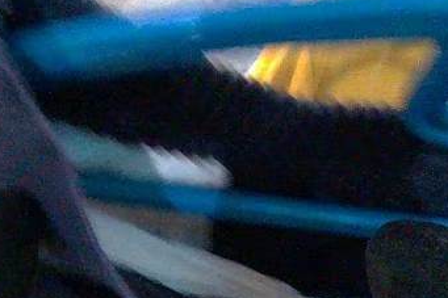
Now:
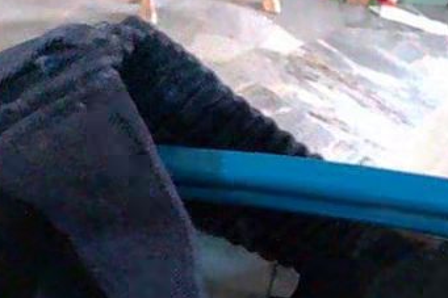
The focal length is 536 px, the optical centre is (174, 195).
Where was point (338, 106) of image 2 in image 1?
hidden
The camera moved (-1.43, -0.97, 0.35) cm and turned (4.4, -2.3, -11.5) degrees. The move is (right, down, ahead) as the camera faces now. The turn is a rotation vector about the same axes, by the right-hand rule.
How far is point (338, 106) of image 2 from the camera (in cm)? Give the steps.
Same point in image 1: hidden, so can't triangulate
Depth by eye ≈ 147.0 cm
